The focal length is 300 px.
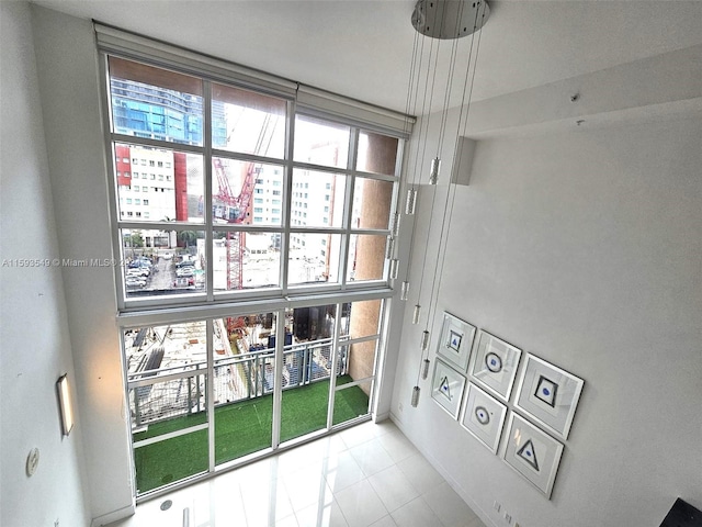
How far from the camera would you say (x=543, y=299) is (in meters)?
3.12

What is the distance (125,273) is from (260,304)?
1418 mm

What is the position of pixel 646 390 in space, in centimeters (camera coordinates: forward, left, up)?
(241, -235, -101)

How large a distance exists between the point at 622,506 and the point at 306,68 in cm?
486

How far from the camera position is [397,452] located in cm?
468

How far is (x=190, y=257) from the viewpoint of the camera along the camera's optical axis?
11.1ft

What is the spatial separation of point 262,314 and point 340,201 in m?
1.88

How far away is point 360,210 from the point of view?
4547 mm

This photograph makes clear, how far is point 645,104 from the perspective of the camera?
217 cm

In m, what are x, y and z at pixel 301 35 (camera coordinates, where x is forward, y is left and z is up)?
(2.43, 0.40, 1.83)

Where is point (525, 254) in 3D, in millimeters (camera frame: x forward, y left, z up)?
(3277, -1894, 101)

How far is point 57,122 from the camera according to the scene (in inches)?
97.3

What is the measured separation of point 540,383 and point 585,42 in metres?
2.97

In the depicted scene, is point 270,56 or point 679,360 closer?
point 679,360

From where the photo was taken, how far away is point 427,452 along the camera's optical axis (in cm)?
457

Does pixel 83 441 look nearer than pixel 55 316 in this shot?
No

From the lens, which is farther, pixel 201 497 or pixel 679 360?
pixel 201 497

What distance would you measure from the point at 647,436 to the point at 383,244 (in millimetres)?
3549

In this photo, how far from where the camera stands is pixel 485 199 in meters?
3.66

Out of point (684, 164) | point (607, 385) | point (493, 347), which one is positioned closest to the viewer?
point (684, 164)

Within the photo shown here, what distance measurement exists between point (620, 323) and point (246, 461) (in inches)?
184

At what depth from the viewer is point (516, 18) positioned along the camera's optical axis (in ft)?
6.39

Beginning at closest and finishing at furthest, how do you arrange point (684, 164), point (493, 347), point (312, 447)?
point (684, 164) → point (493, 347) → point (312, 447)
